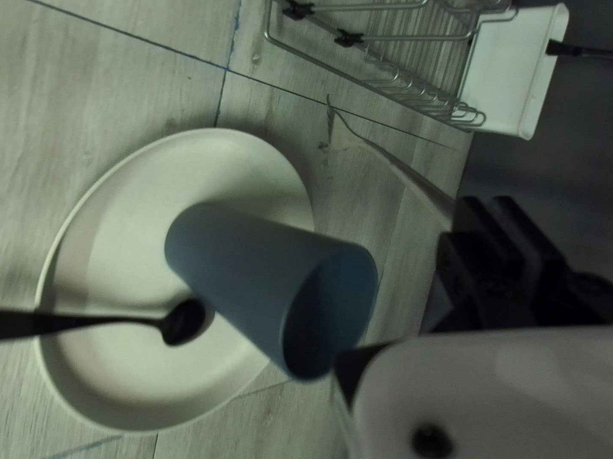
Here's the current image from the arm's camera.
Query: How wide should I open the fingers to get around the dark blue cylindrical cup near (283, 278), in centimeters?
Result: about 7.6 centimeters
